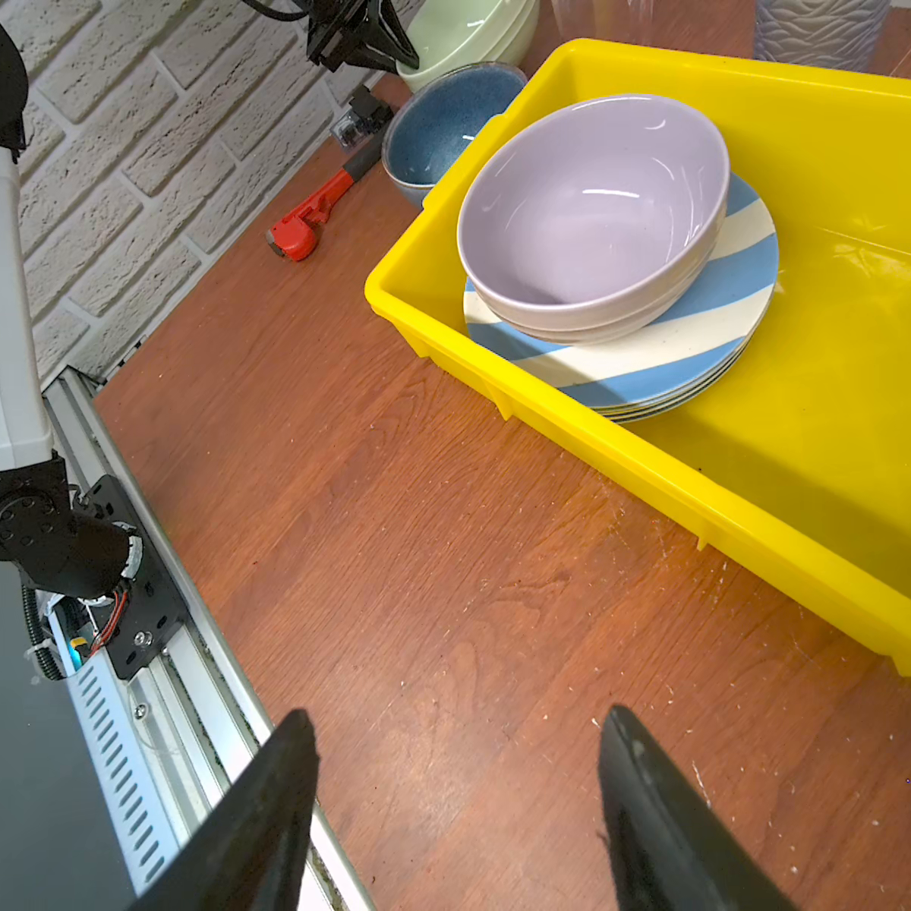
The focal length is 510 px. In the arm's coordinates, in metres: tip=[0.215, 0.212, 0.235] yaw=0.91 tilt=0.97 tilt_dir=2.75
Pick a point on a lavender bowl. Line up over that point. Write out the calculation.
Lavender bowl: at (594, 206)
Going straight down, the gripper lands at: (600, 716)
Error right in the image ≈ 0.041 m
Error up in the image ≈ 0.291 m
Image right, in the arm's axes = (cos(yaw), sin(yaw)) = (cos(0.91), sin(0.91)) = (0.614, 0.790)
Image up, in the arm's axes = (-sin(yaw), cos(yaw)) = (-0.790, 0.614)
Move = error right · image right + error up · image up = 0.041 · (0.614, 0.790) + 0.291 · (-0.790, 0.614) = (-0.205, 0.211) m
Goal = tip + move = (0.215, 0.212) + (-0.205, 0.211) = (0.010, 0.423) m
Length of the move = √((-0.205)² + 0.211²) = 0.294 m
Already lined up (within 0.02 m)? 0.294 ≥ 0.02, so no
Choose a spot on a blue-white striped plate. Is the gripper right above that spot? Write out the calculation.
Blue-white striped plate: at (639, 374)
Going straight down, the gripper lands at: (600, 716)
Error right in the image ≈ 0.052 m
Error up in the image ≈ 0.175 m
Image right, in the arm's axes = (cos(yaw), sin(yaw)) = (cos(0.91), sin(0.91)) = (0.614, 0.790)
Image up, in the arm's axes = (-sin(yaw), cos(yaw)) = (-0.790, 0.614)
Move = error right · image right + error up · image up = 0.052 · (0.614, 0.790) + 0.175 · (-0.790, 0.614) = (-0.106, 0.149) m
Goal = tip + move = (0.215, 0.212) + (-0.106, 0.149) = (0.109, 0.361) m
Length of the move = √((-0.106)² + 0.149²) = 0.183 m
Lined up (within 0.02 m)? 0.183 ≥ 0.02, so no
